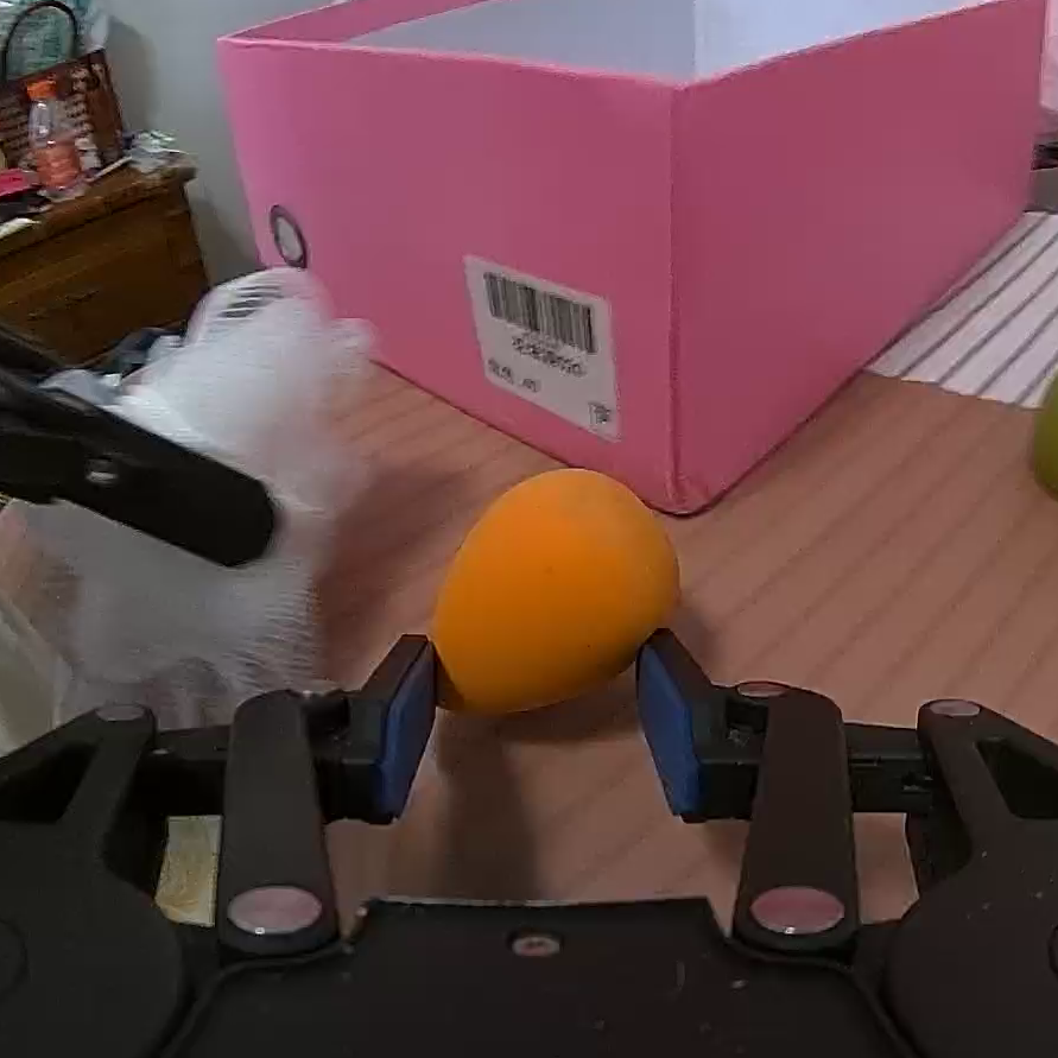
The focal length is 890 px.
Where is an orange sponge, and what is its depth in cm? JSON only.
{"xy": [564, 572], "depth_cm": 13.8}
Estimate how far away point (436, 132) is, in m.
0.210
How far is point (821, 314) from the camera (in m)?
0.230
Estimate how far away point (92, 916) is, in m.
0.051
